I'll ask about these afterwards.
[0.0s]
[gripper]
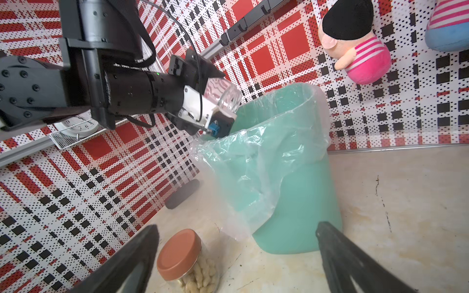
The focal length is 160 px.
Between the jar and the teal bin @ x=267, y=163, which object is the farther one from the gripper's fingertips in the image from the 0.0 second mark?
The jar

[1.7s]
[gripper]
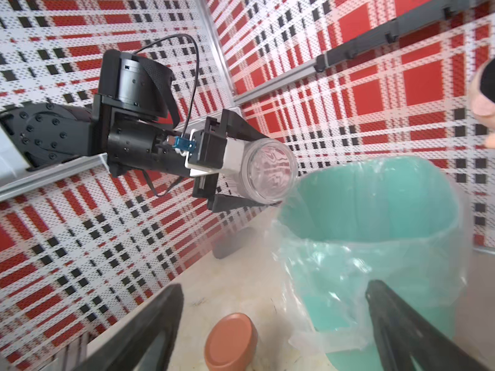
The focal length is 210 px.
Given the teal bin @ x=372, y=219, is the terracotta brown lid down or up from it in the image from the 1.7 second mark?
Down

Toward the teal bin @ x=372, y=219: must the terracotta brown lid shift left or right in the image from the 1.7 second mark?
Right

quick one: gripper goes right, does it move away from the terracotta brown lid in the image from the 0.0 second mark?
Yes

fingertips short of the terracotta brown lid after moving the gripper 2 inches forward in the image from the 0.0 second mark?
Yes

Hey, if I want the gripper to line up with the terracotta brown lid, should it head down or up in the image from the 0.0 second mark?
Down

